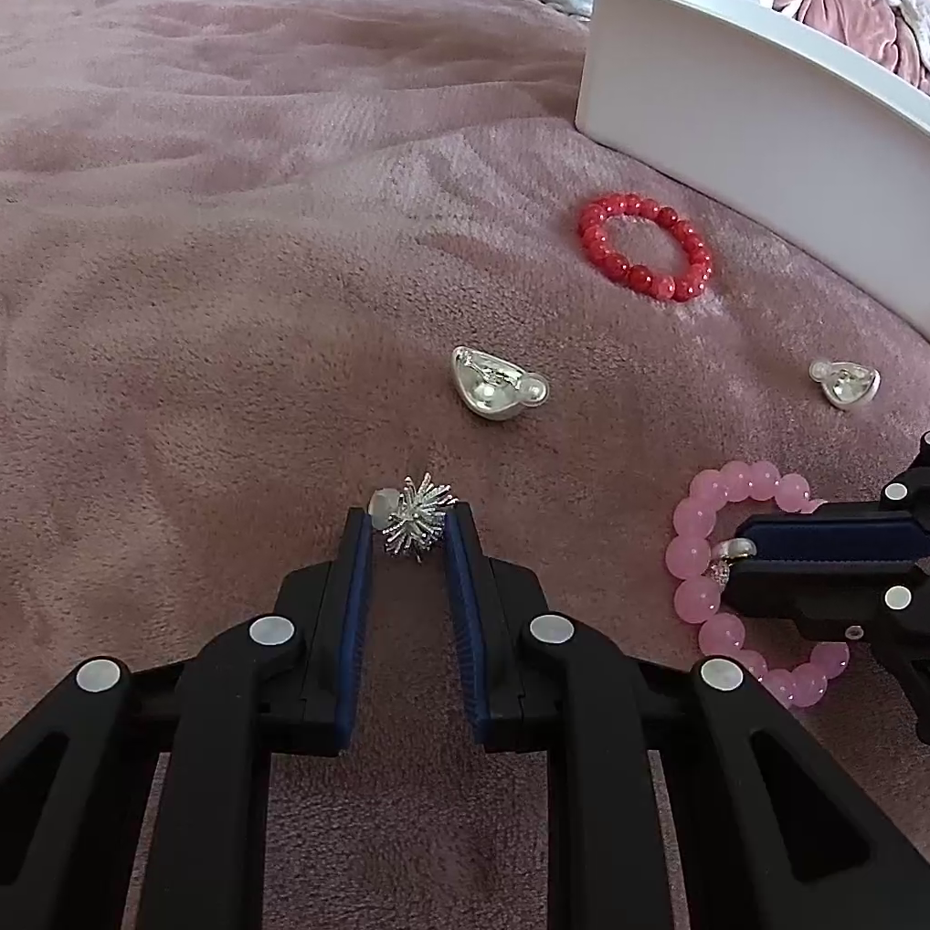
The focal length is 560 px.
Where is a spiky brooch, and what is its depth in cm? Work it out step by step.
Location: (417, 527)
Edge pixels: (400, 488), (433, 546)
Size in the image = √((433 - 400)² + (546 - 488)²) = 67 px
Physical size ≈ 1.6 cm
Distance = focal length · physical size / size in the image = 560 · 1.6 / 67 = 13.4 cm
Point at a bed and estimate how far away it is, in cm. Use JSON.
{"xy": [74, 303], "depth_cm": 15.7}
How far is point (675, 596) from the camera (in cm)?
11.9
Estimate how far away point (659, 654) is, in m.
0.109
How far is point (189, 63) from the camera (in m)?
0.311
